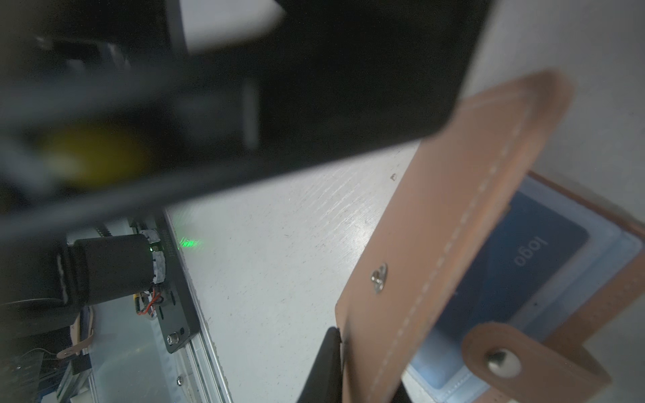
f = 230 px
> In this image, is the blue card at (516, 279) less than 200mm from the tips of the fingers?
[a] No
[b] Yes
b
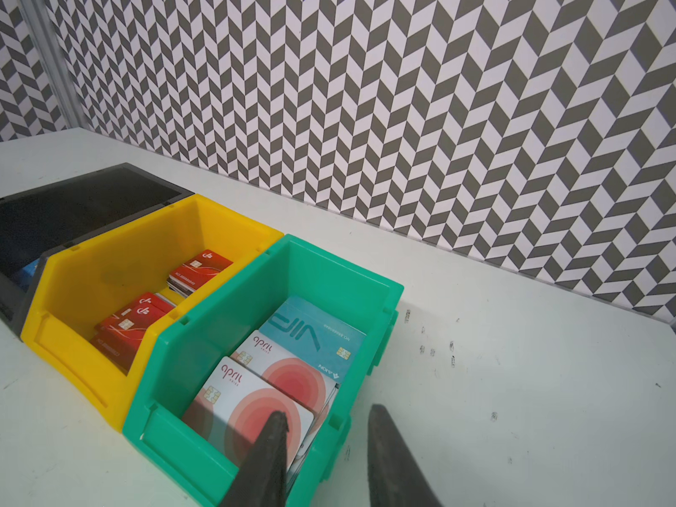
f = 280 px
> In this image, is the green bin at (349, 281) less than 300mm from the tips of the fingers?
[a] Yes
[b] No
a
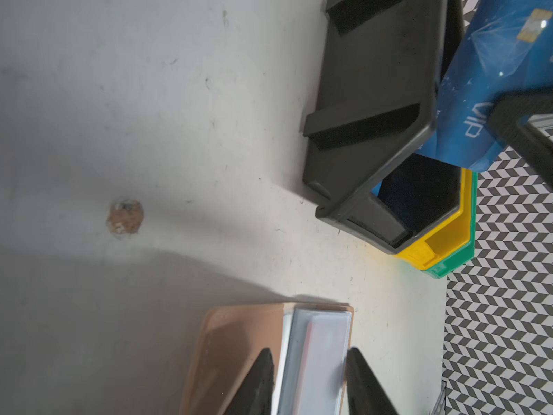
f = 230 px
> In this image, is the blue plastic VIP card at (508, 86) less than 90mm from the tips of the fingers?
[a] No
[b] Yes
a
